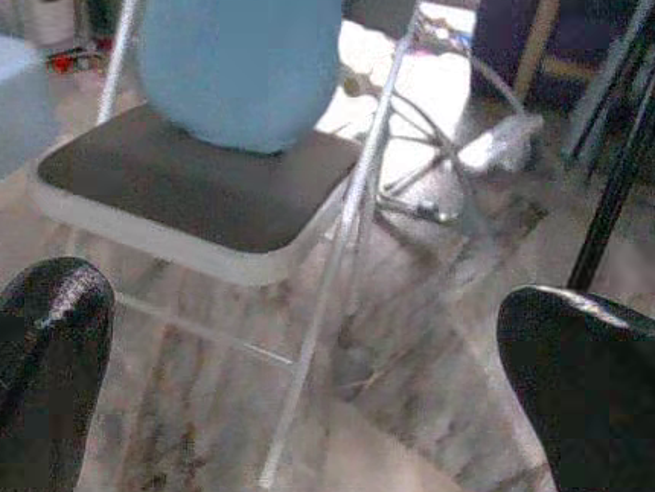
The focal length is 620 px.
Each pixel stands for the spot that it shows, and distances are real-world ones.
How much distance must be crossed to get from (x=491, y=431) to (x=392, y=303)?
0.991 ft

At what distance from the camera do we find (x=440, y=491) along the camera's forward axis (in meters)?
0.88

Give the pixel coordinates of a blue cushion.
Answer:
[246, 9]

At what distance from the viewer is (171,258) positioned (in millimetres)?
650

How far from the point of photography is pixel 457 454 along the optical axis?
93.3cm

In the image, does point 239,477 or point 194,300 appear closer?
point 239,477

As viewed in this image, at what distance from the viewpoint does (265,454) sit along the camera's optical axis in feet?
2.88

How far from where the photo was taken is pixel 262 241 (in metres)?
0.66

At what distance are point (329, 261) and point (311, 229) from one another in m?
0.10

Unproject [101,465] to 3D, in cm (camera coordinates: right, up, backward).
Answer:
(-31.4, -30.5, -82.3)

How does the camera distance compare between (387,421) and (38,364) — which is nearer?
(38,364)

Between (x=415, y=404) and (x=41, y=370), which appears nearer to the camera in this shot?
(x=41, y=370)

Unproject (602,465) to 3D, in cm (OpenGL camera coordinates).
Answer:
(3.5, -2.8, -8.0)

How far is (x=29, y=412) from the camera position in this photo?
0.07m

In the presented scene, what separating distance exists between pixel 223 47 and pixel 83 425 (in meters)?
0.73

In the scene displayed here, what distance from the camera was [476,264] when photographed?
131.2 cm

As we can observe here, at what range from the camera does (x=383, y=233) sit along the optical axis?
1.35 m

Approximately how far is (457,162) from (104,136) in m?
0.75
